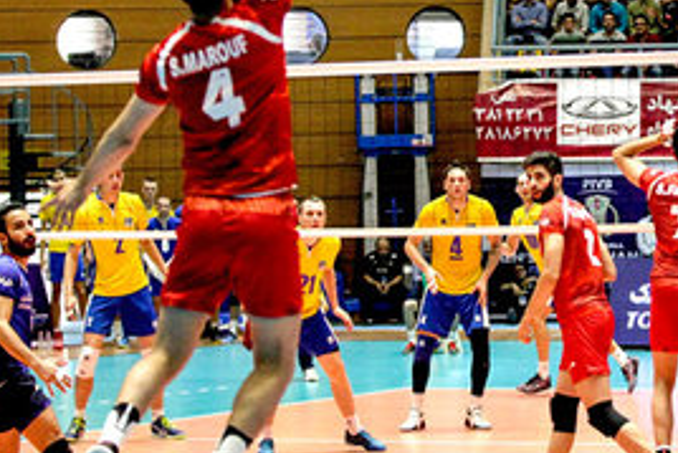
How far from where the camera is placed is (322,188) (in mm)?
25534

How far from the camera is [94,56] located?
28.0m

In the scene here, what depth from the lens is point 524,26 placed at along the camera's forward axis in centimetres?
2646

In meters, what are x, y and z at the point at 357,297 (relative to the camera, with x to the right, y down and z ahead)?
(0.25, 0.94, 25.56)

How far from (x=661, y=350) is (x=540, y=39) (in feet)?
49.4

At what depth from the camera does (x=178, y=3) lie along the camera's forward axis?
93.6ft

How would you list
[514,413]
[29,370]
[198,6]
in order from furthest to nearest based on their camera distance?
[514,413]
[29,370]
[198,6]

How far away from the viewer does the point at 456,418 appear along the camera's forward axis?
53.8ft

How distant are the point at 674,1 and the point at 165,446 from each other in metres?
13.7

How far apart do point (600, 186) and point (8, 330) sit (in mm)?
14380

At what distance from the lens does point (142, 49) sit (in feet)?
91.9

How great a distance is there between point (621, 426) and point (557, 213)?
1371 mm

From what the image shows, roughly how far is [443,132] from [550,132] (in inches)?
104

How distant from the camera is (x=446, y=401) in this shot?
17834 mm

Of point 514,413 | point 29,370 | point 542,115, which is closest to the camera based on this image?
point 29,370

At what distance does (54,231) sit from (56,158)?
19.7m

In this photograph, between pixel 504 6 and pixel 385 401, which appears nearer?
pixel 385 401

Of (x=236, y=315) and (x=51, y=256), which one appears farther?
(x=236, y=315)

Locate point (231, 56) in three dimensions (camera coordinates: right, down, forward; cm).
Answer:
(-36, -57, 652)

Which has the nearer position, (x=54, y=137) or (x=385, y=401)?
(x=385, y=401)

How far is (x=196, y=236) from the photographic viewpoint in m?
6.69

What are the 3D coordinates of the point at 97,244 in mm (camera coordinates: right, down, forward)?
(-1924, 137, 15596)

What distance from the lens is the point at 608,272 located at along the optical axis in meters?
11.9
